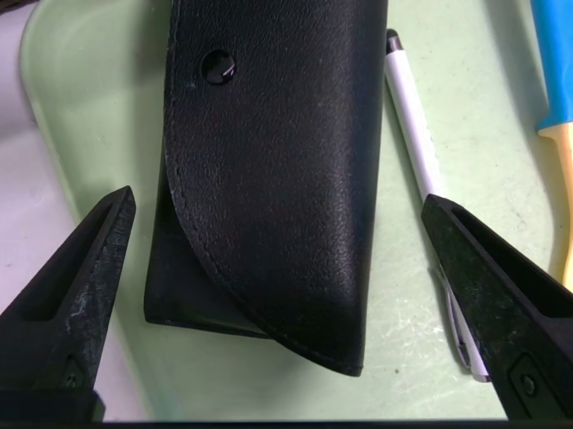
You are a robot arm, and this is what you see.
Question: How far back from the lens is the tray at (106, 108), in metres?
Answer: 0.143 m.

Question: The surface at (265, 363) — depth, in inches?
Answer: 5.8 in.

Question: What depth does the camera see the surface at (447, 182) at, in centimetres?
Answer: 16.3 cm.

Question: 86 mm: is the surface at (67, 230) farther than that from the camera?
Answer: Yes.

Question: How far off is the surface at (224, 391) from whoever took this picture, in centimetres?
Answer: 14.3 cm.

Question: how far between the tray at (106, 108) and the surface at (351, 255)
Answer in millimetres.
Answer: 108 mm.

